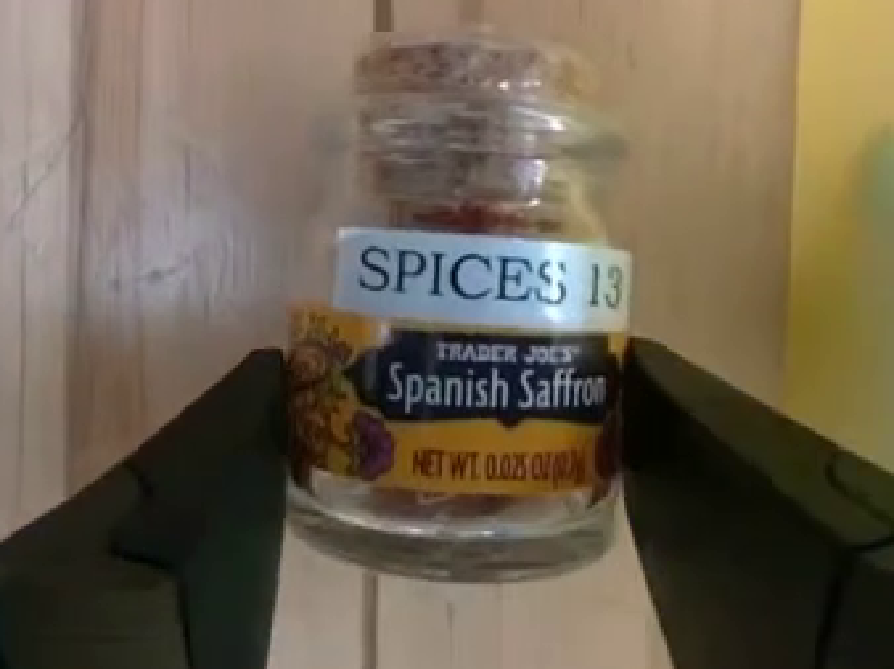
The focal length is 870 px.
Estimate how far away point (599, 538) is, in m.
0.095
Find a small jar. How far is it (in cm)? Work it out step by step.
Position in the image: (464, 278)
Opposite edges: (443, 577), (477, 33)
Apparent size = sqrt((477 - 443)^2 + (577 - 33)^2) = 545 px
Actual size ≈ 5.8 cm
Distance from the camera = focal length * actual size / apparent size = 870 * 5.8 / 545 = 9.3 cm
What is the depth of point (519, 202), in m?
0.090
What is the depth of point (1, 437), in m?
0.124
